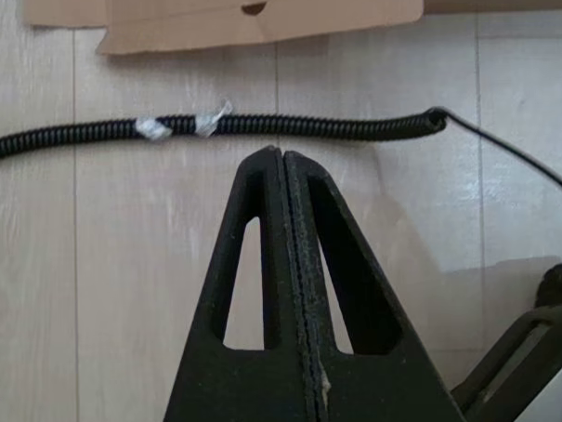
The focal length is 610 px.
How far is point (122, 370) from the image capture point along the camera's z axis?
628 millimetres

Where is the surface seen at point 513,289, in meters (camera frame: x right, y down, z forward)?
(0.238, 0.081, 0.649)

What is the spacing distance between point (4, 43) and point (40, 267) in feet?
0.789

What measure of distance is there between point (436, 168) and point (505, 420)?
31.2cm

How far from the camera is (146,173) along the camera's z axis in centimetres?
62.4

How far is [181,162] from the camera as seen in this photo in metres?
0.625

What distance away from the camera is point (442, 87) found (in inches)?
25.19

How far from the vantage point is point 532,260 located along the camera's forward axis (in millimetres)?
650

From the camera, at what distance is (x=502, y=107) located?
644 millimetres

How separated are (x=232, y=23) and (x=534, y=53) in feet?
1.040

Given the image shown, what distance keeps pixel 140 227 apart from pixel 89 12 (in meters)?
0.232

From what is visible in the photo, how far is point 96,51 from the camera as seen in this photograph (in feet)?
2.029

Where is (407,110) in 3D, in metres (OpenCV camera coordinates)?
(0.129, -0.105, 0.638)

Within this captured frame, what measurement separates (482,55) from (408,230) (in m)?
0.198

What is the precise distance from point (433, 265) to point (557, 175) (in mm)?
159

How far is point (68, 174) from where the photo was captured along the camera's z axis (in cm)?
61.9

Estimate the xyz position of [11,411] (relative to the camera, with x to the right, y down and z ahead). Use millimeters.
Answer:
(-287, 213, 622)

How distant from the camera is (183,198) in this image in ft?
2.056
